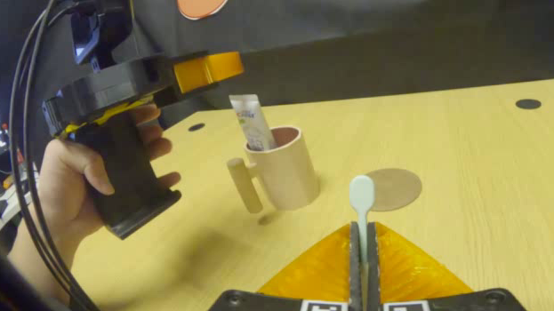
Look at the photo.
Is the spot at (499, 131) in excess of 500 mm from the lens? No
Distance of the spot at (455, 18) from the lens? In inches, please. 17.4 in
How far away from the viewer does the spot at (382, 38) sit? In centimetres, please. 56.5 cm
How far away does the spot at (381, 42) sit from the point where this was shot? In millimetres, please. 571 mm
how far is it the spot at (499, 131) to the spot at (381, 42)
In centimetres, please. 36.3 cm
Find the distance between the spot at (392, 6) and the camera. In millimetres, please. 503 mm
